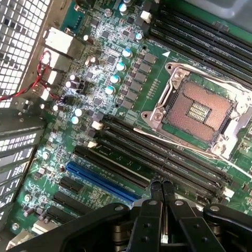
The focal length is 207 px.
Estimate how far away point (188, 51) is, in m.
0.20
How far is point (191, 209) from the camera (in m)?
0.11
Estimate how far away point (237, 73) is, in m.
0.20
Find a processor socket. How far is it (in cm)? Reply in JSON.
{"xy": [196, 112], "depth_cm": 21.3}
